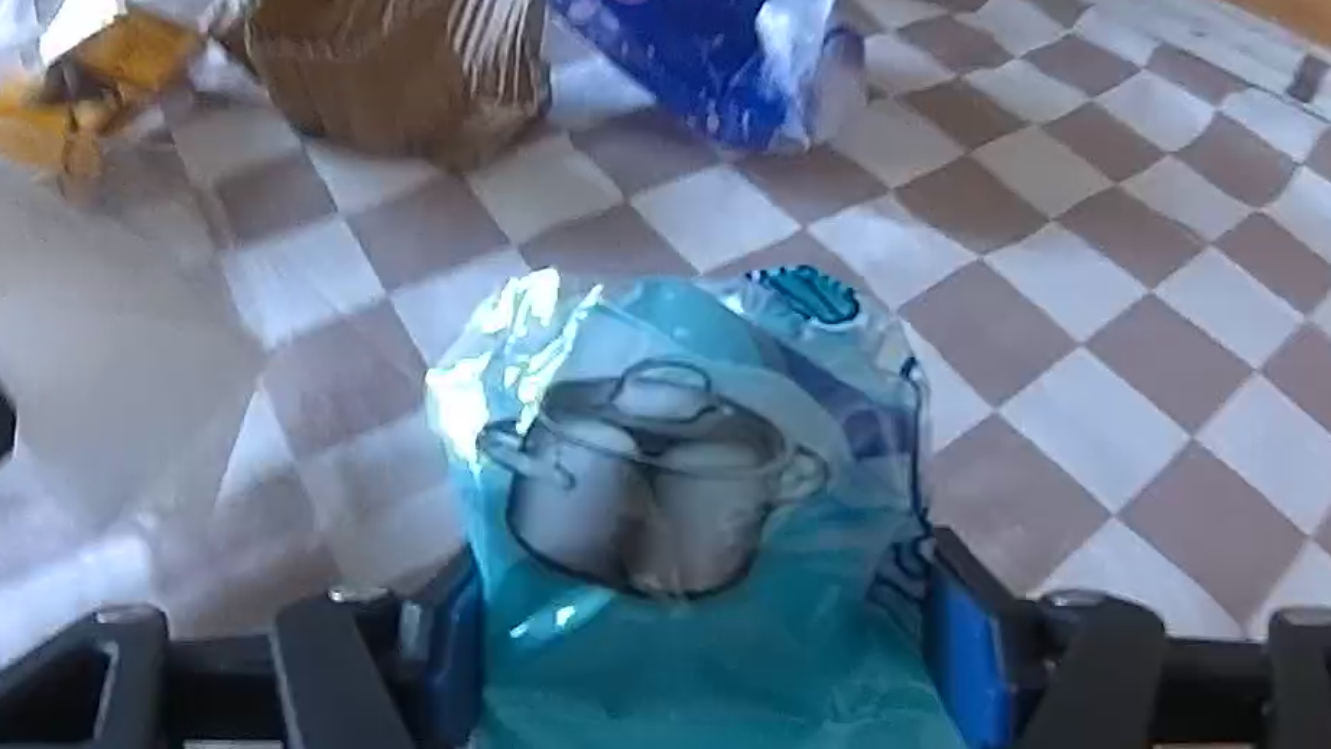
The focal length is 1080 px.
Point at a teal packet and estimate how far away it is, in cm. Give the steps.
Position in the image: (682, 466)
Edge pixels: (482, 578), (926, 524)
Apparent span = sqrt((926 - 482)^2 + (578 - 524)^2) = 447 px
Actual span ≈ 5.1 cm
Distance = focal length * actual span / apparent span = 1080 * 5.1 / 447 = 12.3 cm
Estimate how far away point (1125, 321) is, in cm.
28.5
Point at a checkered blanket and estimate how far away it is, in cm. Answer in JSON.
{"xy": [1236, 367], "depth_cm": 27.3}
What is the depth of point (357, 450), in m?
0.224
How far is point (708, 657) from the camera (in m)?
0.113
